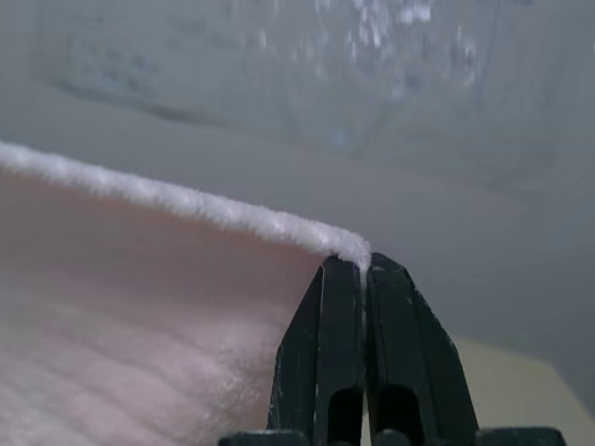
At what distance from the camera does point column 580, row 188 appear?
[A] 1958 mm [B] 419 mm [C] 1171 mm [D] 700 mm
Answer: C
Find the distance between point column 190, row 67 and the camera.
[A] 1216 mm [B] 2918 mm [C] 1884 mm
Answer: A
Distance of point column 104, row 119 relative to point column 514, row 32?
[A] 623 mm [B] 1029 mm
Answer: B
